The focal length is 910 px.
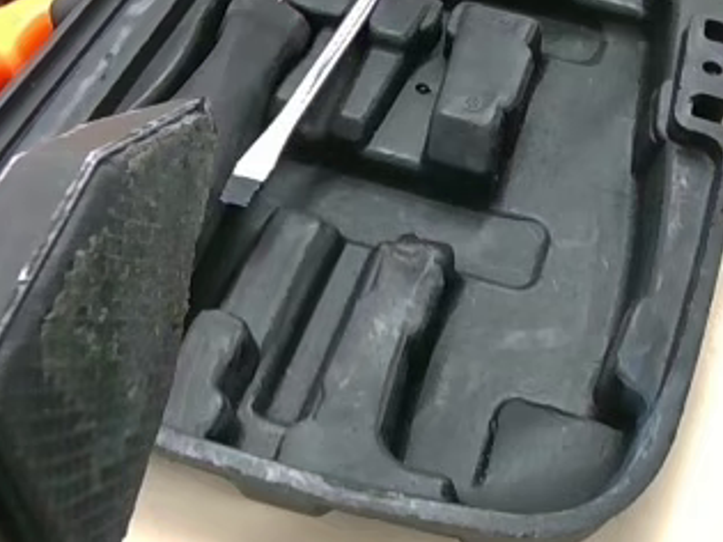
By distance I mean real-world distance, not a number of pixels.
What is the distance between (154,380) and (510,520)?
9.1cm

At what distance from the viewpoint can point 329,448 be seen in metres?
0.170

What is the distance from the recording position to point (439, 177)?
218 mm

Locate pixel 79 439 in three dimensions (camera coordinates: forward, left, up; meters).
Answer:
(0.072, 0.021, -0.012)

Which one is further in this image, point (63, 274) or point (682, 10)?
point (682, 10)

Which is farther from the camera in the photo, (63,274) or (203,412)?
(203,412)

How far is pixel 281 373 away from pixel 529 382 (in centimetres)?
5.2

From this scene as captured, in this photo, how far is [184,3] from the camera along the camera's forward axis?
9.12 inches

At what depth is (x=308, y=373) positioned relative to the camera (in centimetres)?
19.2

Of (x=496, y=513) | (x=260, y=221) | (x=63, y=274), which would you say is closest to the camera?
(x=63, y=274)

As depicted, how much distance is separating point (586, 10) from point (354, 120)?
0.082 metres

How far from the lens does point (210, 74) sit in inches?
8.73

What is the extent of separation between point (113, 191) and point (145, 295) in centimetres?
1.1

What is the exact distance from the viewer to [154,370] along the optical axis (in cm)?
8.6

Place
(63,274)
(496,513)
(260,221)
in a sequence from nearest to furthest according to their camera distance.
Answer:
(63,274), (496,513), (260,221)

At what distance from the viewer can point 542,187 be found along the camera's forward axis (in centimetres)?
22.0

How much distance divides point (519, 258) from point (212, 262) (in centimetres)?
6.9

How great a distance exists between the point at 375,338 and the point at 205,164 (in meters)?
0.088

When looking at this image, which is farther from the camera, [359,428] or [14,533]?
[359,428]

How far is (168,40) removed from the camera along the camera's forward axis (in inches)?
8.94

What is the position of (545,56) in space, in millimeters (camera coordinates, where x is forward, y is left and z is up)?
(245, -51, 60)

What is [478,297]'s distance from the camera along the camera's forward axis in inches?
8.04

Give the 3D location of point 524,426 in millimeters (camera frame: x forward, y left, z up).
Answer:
(185, -33, -31)
